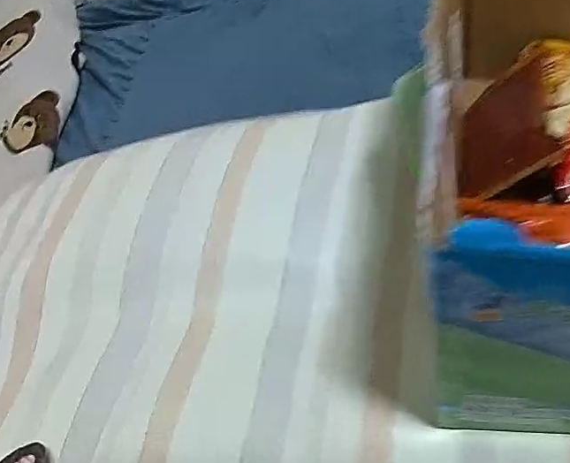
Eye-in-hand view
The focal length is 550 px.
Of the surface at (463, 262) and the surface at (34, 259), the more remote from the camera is the surface at (34, 259).
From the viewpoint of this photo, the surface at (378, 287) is 22.9 centimeters away.
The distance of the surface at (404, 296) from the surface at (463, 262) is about 11.4 centimeters.
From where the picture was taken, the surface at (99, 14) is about 140.3 centimeters away.
